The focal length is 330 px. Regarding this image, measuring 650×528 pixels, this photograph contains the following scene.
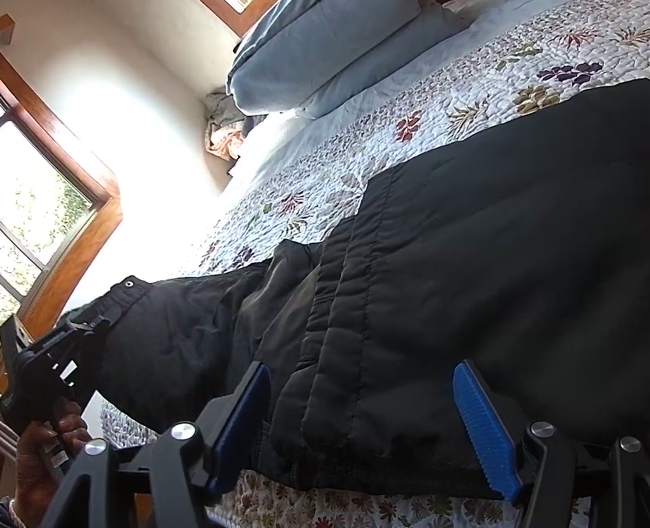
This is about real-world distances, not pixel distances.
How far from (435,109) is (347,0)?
0.620 m

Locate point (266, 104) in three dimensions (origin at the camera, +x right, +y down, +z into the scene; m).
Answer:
(-0.211, -0.543, 1.015)

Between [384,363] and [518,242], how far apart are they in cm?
7.8

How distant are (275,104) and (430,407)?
1.108 metres

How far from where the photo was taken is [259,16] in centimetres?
169.0

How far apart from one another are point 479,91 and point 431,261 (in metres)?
0.375

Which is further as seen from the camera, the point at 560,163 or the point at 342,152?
the point at 342,152

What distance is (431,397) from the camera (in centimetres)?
11.7

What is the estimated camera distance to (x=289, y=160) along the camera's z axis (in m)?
0.955

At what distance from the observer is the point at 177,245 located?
5.866 feet

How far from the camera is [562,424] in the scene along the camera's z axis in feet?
0.250

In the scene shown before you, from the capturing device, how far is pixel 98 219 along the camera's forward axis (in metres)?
1.437

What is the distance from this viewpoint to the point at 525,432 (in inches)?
2.47

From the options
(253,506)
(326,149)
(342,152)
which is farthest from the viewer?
(326,149)

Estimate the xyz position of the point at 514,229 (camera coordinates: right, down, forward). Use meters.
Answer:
(0.081, -0.016, 0.124)

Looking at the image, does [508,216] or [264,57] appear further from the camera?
[264,57]

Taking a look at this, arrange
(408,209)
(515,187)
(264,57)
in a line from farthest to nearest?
1. (264,57)
2. (408,209)
3. (515,187)

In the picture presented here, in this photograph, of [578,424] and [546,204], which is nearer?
[578,424]

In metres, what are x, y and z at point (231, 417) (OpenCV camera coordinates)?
(-0.027, 0.043, 0.083)

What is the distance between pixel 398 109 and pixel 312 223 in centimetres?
32.2

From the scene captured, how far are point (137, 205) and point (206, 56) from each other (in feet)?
4.042

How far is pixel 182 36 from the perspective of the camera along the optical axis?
1.839 m

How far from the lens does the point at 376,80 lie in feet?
2.898
